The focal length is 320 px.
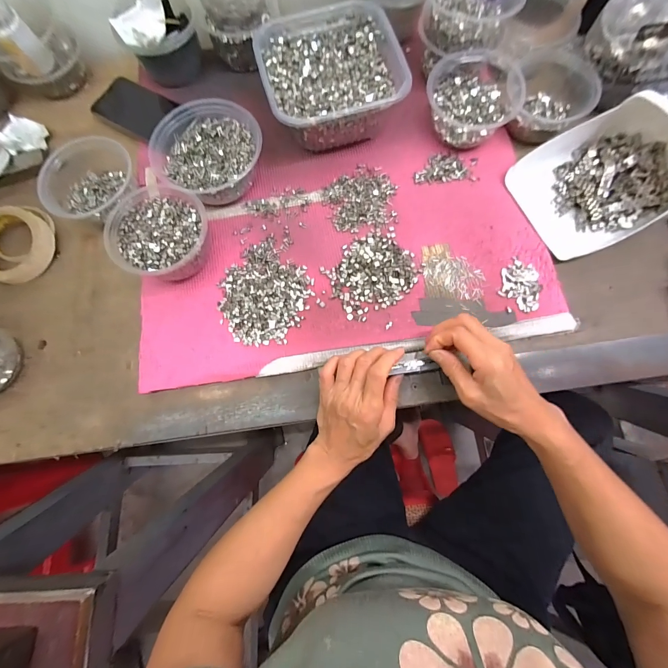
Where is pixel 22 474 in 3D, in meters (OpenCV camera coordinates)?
(-0.786, 0.354, 0.798)

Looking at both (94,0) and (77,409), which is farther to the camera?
(94,0)

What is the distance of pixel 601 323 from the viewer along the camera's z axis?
39.2 cm

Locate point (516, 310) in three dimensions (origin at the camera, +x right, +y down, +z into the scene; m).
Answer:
(0.223, -0.028, 0.386)

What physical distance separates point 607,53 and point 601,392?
31.95 inches

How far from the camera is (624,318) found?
39.3 cm

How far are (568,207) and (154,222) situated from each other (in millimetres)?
520

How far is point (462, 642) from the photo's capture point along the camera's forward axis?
0.799ft

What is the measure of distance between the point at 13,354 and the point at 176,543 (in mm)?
384

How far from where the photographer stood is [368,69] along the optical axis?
428mm

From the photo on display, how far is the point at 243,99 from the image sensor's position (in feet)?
1.59

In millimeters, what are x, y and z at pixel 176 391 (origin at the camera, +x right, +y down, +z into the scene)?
(-190, 70, 383)

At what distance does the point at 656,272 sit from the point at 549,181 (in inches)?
6.98

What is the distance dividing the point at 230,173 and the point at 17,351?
345mm

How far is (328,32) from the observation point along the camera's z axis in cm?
42.5

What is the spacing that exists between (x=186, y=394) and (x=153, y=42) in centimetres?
45.6

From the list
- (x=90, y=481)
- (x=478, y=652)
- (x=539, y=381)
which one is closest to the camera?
(x=478, y=652)

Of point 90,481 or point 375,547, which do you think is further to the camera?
point 90,481

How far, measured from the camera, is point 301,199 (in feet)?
1.42

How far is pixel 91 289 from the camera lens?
1.382 ft

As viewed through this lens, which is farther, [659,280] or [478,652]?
[659,280]

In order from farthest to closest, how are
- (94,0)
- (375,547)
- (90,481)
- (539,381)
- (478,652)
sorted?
(90,481)
(94,0)
(375,547)
(539,381)
(478,652)

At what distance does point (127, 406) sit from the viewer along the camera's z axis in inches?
14.96
